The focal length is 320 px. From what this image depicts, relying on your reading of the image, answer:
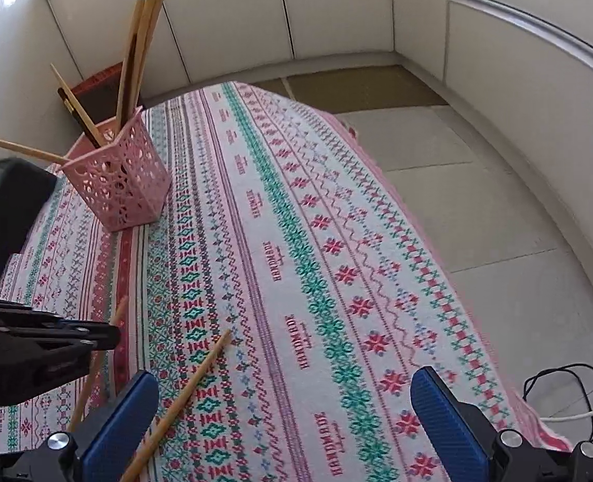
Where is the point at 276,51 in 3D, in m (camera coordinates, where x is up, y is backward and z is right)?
(0.725, -1.060, -0.067)

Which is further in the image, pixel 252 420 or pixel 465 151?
pixel 465 151

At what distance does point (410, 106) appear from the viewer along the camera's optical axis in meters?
0.90

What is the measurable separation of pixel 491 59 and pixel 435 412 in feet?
2.71

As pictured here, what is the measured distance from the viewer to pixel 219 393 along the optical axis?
0.19 meters

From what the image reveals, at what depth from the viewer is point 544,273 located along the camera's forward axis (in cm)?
48.2

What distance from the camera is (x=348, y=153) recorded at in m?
0.33

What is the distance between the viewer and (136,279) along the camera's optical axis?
264 mm

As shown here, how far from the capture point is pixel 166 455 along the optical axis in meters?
0.16

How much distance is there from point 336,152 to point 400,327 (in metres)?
0.20

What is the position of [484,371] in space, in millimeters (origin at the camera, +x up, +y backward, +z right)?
(-80, -170, 124)

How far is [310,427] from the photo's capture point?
16.7 cm

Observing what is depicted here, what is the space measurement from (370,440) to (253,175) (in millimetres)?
267

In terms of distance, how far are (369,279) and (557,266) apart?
53.9 cm

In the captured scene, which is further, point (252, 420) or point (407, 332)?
point (407, 332)

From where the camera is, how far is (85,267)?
11.35 inches

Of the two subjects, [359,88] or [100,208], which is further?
[359,88]

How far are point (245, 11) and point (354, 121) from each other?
58.4cm

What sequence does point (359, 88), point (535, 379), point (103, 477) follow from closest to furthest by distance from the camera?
point (103, 477) < point (535, 379) < point (359, 88)

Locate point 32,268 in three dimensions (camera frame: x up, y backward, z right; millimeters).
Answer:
(-21, -308, -337)

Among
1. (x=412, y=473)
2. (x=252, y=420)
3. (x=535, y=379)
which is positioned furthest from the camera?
(x=535, y=379)

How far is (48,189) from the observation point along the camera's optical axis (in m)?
0.12

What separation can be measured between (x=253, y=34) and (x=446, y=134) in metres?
0.75
